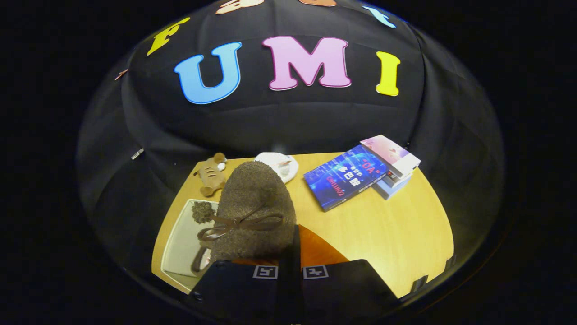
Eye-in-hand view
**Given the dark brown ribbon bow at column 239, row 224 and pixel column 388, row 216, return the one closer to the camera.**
The dark brown ribbon bow at column 239, row 224 is in front.

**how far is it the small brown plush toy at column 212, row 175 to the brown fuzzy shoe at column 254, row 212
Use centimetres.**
About 50.5 cm apart.

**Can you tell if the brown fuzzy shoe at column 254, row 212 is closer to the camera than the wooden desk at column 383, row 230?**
Yes.

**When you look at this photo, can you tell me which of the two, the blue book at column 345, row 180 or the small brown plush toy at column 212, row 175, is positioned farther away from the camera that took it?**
The farther one is the small brown plush toy.

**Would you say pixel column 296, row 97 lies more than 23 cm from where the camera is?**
Yes.

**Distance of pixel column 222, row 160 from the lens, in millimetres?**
Roughly 643 mm from the viewpoint.

